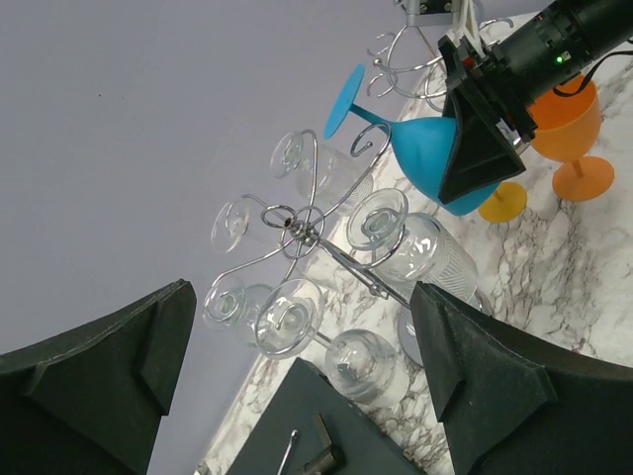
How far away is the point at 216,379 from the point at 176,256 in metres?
0.285

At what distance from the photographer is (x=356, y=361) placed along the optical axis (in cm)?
36.6

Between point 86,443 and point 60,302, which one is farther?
point 60,302

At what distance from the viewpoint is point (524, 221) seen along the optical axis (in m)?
0.579

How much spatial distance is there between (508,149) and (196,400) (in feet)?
2.405

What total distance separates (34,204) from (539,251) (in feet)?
2.342

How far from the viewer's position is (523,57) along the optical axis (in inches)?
11.85

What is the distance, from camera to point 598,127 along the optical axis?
1.465ft

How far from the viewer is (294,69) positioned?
71.0 cm

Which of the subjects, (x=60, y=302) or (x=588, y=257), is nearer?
(x=588, y=257)

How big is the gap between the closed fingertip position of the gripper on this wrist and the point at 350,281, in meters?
0.611

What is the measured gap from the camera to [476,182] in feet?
1.162

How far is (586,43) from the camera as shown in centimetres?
28.6

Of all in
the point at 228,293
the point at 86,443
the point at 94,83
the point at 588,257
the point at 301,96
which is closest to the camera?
the point at 86,443

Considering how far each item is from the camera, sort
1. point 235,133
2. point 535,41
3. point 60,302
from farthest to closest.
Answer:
1. point 235,133
2. point 60,302
3. point 535,41

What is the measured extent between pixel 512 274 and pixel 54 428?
0.582 metres

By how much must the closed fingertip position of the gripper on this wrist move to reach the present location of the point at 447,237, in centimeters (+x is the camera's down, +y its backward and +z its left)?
(-2.2, -16.5, -11.0)

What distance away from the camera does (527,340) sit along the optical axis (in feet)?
0.290

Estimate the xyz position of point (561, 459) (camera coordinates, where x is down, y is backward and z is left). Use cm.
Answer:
(3.7, -6.5, -4.1)

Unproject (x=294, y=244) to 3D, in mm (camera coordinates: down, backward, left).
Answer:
(3, -390, 26)

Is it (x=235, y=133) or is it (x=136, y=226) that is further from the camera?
(x=235, y=133)

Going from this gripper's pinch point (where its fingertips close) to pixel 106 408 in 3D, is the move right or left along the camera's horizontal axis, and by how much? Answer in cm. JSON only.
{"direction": "left", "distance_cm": 4.4}

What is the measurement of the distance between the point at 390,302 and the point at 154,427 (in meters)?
0.583

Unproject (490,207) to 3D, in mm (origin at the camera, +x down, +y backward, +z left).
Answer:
(-56, -621, -274)

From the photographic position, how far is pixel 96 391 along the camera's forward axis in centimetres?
8.7

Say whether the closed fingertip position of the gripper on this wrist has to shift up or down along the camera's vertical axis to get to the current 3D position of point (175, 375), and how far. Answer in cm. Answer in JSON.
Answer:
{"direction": "down", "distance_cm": 2.7}

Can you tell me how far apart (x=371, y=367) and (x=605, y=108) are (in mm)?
538
